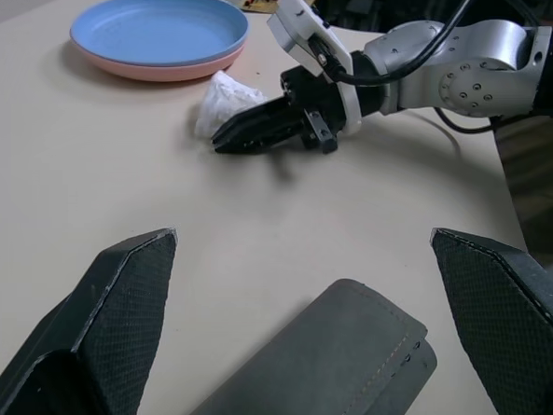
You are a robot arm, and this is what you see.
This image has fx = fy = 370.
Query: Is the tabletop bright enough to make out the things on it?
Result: Yes, the tabletop is lit well enough to see the things on it clearly.
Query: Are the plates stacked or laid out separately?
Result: The plates are stacked, one on top of the other.
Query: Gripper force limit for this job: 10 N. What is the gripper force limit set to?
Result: The gripper force limit is set to 10 N.
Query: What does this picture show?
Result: A robot arm's black gripper is next to a crumpled white wad on a pale table, with a blue plate on a pink one behind it, a grey case in front, and the camera's own dark gripper fingers at the sides.
Query: Estimate the camera's range to the crumpled white wad at pixel (223,98). Roughly is fine.
Result: 33 cm from the camera.
Query: please estimate depth for the surface at (441,251)
Roughly is fine.
Result: That's 10 cm.
